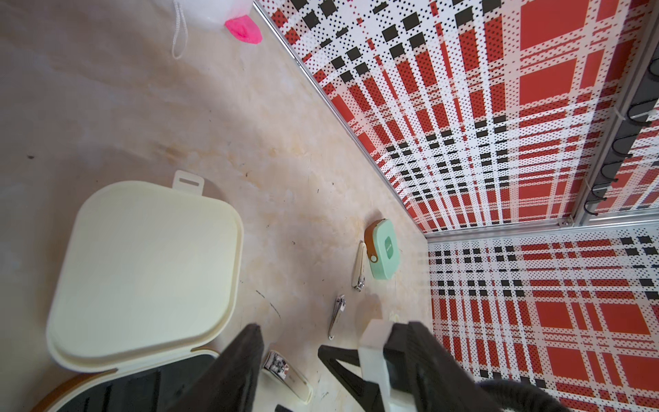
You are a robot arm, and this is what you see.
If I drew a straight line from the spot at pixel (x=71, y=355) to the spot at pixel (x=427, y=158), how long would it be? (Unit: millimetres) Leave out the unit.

660

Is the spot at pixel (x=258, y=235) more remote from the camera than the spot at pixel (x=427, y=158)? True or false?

false

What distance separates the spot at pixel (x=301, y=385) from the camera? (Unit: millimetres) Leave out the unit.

259

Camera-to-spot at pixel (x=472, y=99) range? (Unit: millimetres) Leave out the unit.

453

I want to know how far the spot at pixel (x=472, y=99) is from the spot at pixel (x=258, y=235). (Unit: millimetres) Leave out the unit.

465

